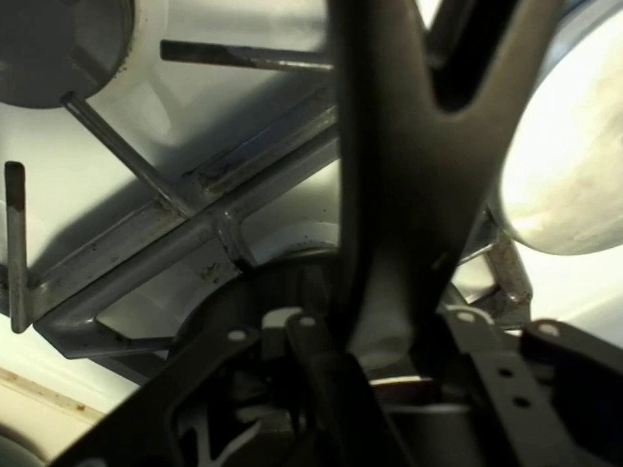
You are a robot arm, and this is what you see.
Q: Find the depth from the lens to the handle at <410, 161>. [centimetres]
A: 9.1 cm
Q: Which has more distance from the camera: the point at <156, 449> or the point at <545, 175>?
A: The point at <545, 175>
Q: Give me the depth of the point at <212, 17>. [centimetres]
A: 21.0 cm
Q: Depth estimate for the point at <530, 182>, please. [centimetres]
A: 26.4 cm
